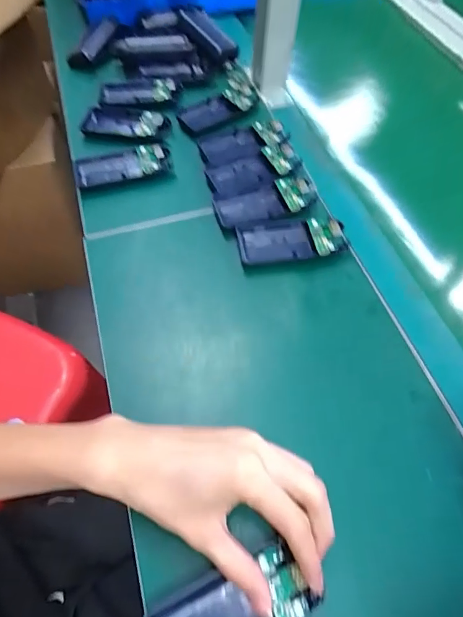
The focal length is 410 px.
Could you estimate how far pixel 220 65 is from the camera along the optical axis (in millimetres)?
561

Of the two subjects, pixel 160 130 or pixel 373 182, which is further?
pixel 373 182

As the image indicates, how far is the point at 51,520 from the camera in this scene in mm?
423

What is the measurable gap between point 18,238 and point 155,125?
0.775 meters

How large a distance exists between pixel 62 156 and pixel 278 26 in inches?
20.87

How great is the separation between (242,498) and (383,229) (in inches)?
17.36

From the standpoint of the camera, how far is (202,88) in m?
0.548

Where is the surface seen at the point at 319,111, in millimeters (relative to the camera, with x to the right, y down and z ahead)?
(396, -886, 1848)

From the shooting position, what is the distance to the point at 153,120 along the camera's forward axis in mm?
484

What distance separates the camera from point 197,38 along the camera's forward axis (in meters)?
0.563

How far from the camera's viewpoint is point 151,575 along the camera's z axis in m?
0.263

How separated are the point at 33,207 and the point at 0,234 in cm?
13.9

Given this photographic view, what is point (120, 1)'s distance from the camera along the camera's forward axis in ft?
1.981

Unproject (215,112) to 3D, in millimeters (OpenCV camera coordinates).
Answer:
(-21, -251, 526)

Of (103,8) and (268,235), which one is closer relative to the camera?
(268,235)

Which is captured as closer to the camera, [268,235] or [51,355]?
[268,235]

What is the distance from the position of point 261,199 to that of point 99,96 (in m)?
0.284

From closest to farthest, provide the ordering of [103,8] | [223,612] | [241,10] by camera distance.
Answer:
[223,612], [103,8], [241,10]

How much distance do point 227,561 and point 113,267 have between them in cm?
28.1

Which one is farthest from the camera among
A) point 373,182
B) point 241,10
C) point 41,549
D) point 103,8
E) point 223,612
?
point 373,182

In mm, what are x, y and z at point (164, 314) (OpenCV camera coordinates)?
(-69, 7, 420)

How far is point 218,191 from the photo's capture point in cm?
42.3

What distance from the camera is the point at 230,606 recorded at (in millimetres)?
244
